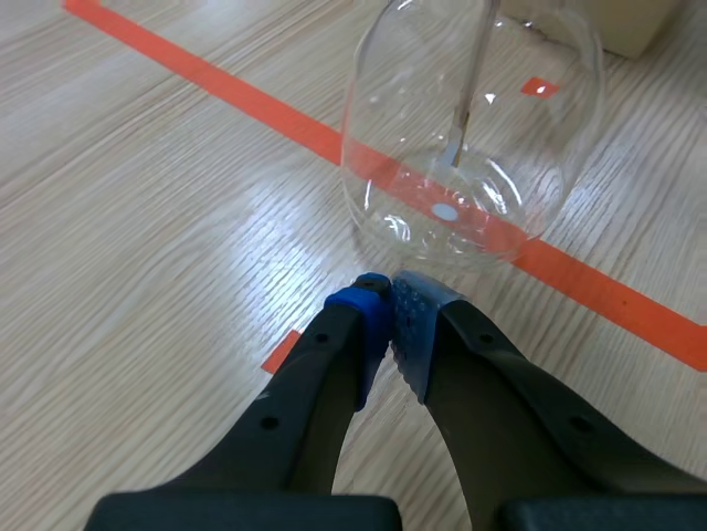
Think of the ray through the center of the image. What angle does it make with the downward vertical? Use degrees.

33

